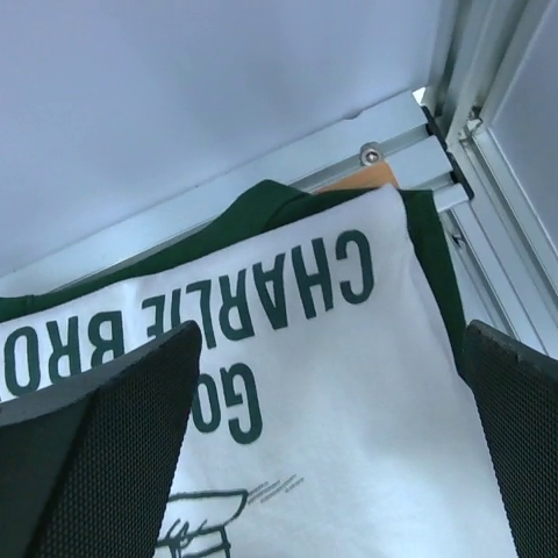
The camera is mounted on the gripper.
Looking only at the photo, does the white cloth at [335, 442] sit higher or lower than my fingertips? Lower.
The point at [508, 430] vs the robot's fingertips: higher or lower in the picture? Lower.
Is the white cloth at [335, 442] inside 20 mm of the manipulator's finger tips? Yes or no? No.
